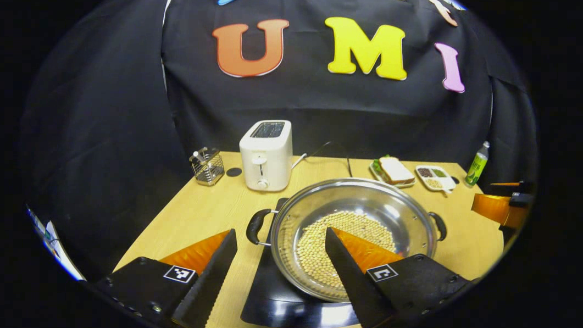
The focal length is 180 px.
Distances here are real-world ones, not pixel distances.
What's the length of the vector from pixel 181,167 to pixel 423,204? Reply in plain English.
Answer:
The estimated distance from pixel 423,204 to pixel 181,167 is 39.1 inches.
Distance of pixel 317,66 from camera < 30 inches? Reply YES or NO.
Answer:
YES
For this photo, is pixel 181,167 or pixel 149,244 closer to the camera? Reply in plain English.
Answer:
Of pixel 181,167 and pixel 149,244, the shallower in depth is pixel 149,244.
Depth estimate for pixel 360,94, please. Reply in plain English.
Answer:
From the viewpoint of this photo, pixel 360,94 is 23.5 inches away.
